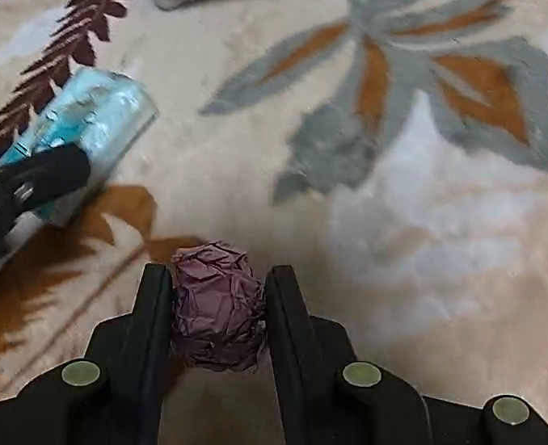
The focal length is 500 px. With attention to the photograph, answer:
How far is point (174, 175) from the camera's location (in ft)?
0.69

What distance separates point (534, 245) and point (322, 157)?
0.281 feet

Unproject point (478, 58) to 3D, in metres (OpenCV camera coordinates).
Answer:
(0.085, -0.063, 0.181)

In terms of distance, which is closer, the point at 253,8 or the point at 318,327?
the point at 318,327

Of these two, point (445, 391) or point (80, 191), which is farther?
point (80, 191)

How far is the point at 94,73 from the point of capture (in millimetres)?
228

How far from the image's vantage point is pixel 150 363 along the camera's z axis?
3.35 inches

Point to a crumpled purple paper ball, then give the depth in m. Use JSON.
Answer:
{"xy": [217, 320], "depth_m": 0.115}

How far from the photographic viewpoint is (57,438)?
64 mm

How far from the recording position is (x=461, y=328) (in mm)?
142

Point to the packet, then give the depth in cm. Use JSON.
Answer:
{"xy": [105, 109], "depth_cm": 21.6}

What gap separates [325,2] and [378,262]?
133 millimetres

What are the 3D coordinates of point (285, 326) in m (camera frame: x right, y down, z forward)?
(0.003, 0.022, 0.102)

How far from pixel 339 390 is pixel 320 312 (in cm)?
7.8

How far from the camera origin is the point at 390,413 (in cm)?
7.4

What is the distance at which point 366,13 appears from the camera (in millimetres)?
211

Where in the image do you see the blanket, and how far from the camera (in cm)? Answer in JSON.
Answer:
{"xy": [506, 238], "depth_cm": 14.9}

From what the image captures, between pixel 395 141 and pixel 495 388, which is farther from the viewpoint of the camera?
pixel 395 141

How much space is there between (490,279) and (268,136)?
0.10m

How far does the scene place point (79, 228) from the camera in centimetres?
21.2
